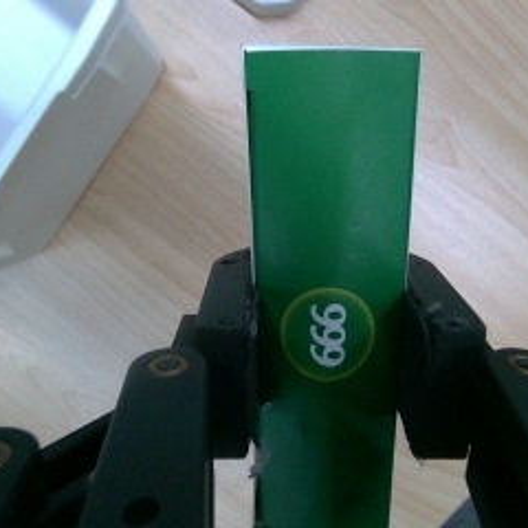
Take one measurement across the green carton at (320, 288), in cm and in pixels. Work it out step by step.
Actual size ≈ 2.7 cm
Edge pixels: (256, 288), (405, 288)
Size in pixels = 405 − 256 = 149 px
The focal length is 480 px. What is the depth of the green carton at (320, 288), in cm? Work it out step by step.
Distance from the camera = focal length × actual size / size in pixels = 480 × 2.7 / 149 = 8.7 cm
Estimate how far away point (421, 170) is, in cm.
30.9
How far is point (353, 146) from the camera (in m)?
0.081
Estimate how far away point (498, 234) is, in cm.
31.7
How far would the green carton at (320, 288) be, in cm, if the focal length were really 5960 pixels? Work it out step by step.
Distance from the camera = focal length × actual size / size in pixels = 5960 × 2.7 / 149 = 108.0 cm
